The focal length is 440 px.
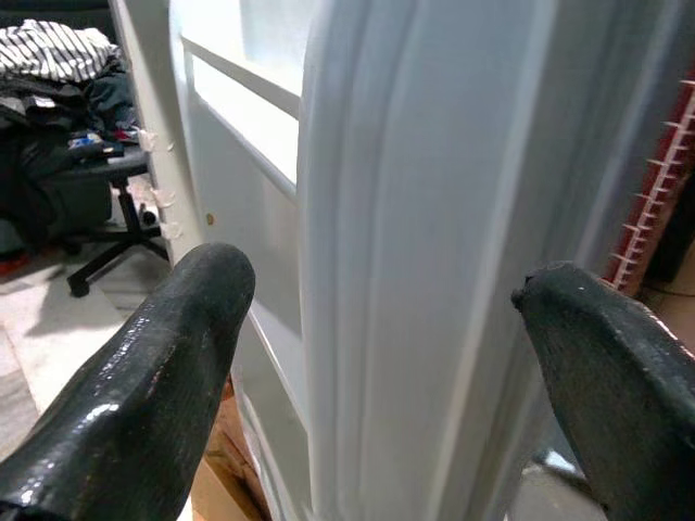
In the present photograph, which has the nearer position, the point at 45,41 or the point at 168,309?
the point at 168,309

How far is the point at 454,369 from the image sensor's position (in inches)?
7.77

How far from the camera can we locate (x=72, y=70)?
4.115 ft

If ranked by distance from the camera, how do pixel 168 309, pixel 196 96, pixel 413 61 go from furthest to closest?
pixel 196 96
pixel 413 61
pixel 168 309

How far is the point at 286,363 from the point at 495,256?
10.66 inches

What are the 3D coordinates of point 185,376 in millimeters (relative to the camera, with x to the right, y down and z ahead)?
(-25, 18, 66)

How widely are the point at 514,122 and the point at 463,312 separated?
0.08 m

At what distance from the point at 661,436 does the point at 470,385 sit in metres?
0.15

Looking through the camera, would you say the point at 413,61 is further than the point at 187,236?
No

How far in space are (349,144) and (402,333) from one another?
0.09 meters

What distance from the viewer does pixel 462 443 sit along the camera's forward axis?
228mm

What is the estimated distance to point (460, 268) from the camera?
0.546 ft

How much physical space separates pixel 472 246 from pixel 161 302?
4.67 inches

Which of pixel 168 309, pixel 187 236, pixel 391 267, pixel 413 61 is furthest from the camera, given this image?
pixel 187 236

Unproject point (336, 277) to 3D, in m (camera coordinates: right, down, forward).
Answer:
(-0.004, 0.008, 0.170)

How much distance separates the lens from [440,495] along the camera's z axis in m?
0.26

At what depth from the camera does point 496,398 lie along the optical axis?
0.684 ft

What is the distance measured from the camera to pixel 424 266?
16.8 centimetres

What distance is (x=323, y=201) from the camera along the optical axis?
0.498 feet

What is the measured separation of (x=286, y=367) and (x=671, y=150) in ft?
1.97

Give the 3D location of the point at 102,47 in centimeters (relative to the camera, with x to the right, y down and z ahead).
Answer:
(-74.6, -64.6, 131.9)

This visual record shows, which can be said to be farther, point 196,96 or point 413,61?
point 196,96

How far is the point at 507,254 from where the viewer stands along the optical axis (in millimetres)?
161
